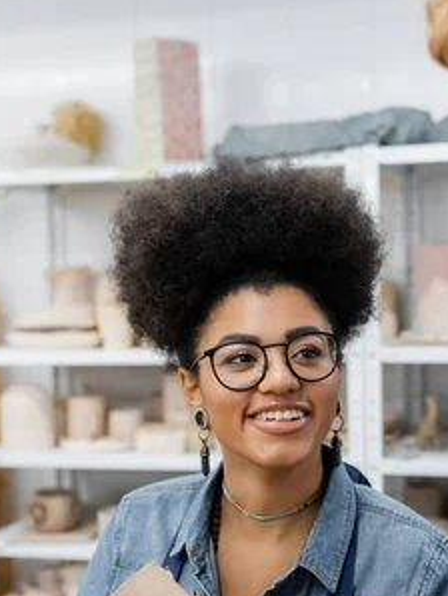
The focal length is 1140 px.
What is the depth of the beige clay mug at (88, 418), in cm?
348.0
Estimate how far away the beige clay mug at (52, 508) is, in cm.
353.3
